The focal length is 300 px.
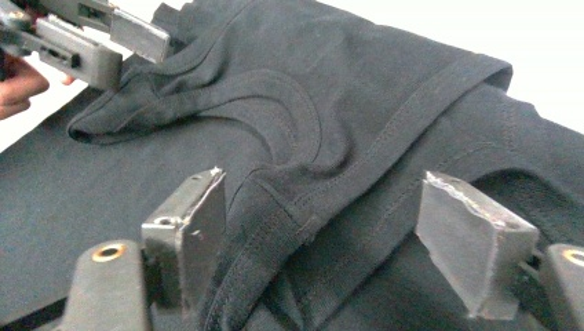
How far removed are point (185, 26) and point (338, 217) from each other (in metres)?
0.211

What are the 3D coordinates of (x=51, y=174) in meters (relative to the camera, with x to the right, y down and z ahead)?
(-0.182, 0.007, 0.225)

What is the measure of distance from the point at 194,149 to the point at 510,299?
0.174 metres

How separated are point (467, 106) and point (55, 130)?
0.999ft

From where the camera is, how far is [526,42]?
0.570 ft

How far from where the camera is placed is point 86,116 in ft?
0.721

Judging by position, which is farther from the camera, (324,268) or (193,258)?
(324,268)

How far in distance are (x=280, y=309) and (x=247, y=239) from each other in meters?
0.033

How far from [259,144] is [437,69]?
0.101 meters

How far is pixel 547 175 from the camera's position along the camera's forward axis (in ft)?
0.363

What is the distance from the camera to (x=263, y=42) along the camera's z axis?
0.199 meters

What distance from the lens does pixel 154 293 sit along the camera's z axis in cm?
6.6

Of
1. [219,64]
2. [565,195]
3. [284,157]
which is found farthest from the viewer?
[219,64]

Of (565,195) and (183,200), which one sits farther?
(565,195)

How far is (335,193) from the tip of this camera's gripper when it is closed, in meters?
0.024

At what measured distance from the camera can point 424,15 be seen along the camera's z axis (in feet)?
0.683

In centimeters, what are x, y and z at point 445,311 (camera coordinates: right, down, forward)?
(4.8, 4.6, 9.3)

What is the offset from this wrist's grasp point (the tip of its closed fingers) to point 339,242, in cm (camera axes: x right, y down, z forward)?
(1.2, 2.7, 1.9)

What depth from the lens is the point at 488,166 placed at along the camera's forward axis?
97 millimetres

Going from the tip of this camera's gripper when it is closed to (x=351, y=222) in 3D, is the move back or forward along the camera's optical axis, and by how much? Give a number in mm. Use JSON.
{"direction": "forward", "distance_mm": 20}

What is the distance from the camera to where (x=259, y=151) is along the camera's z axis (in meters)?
0.173

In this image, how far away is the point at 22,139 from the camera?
260mm

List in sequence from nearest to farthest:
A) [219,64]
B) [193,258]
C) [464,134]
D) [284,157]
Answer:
[193,258]
[464,134]
[284,157]
[219,64]

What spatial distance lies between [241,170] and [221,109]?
0.163ft

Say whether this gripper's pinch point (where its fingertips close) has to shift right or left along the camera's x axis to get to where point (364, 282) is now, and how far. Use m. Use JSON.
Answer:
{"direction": "right", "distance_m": 0.021}

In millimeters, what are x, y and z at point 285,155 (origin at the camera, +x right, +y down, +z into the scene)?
(-3, -5, 162)

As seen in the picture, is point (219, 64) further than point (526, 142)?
Yes
